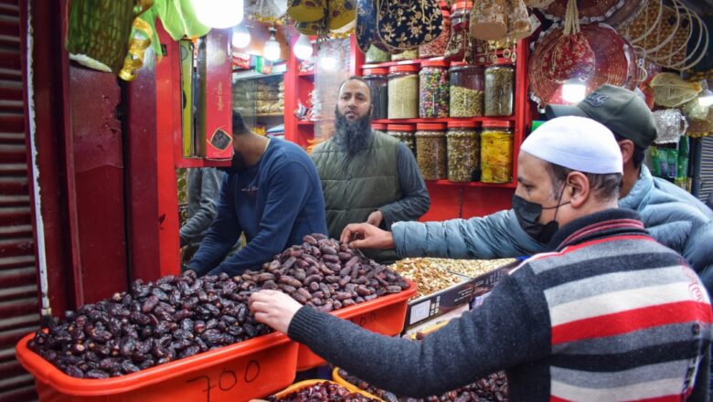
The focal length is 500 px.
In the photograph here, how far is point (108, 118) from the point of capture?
5.50 feet

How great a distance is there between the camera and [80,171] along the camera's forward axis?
1609 millimetres

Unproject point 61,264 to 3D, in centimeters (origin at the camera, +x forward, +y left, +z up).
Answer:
(147, 87, -19)

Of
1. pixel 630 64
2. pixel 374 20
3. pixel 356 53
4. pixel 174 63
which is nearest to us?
pixel 174 63

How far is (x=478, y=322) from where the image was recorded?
1026 millimetres

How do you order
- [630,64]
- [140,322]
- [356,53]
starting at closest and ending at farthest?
[140,322]
[630,64]
[356,53]

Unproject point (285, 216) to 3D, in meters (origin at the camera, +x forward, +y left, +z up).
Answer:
(2.18, 0.31, -0.07)

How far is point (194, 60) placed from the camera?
5.97 feet

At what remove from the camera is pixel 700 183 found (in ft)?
20.7

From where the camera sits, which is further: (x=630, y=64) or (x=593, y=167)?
(x=630, y=64)

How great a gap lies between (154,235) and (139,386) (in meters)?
0.94

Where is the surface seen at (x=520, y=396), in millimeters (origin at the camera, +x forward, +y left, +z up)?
(1068, -352, -421)

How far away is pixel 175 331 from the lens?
1208 millimetres

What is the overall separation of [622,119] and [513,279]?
3.49 feet

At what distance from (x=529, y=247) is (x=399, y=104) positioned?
2357 mm

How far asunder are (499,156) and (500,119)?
1.02ft

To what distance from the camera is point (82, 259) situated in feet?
5.33

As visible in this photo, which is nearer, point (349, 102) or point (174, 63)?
point (174, 63)

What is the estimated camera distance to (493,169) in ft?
12.6

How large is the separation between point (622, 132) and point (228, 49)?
1.46 metres

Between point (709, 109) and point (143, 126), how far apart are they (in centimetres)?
606

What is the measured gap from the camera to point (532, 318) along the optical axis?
0.97 meters
